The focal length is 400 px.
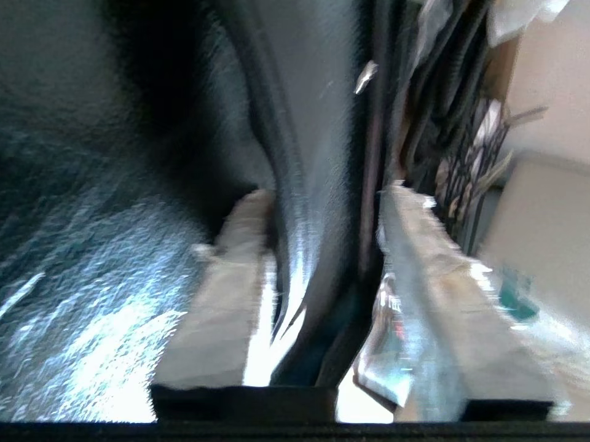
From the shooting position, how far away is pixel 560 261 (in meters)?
0.91

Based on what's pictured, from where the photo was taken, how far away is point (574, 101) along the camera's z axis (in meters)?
0.93

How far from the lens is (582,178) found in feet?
3.17

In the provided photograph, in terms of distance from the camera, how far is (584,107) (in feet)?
3.01

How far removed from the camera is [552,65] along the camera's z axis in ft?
2.88
